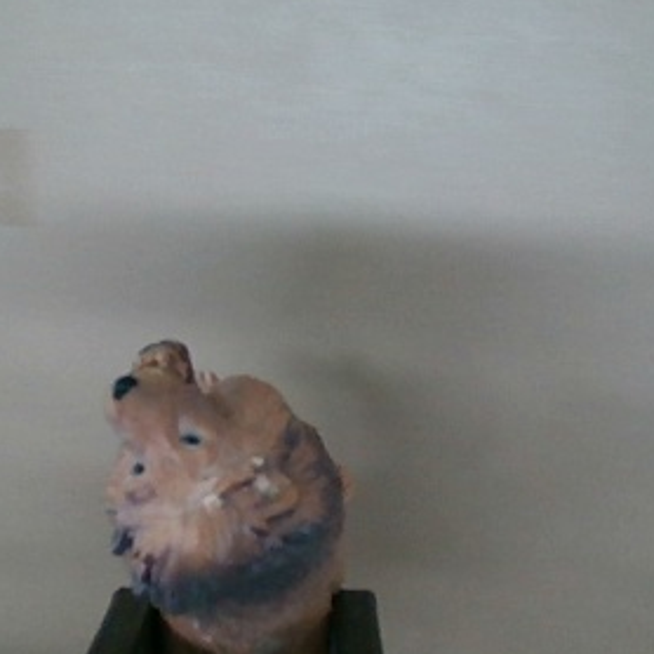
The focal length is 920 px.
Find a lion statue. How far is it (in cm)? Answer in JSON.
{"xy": [222, 537], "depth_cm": 11.9}
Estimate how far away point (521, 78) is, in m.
0.259
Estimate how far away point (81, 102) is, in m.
0.271
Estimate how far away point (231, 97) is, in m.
0.267
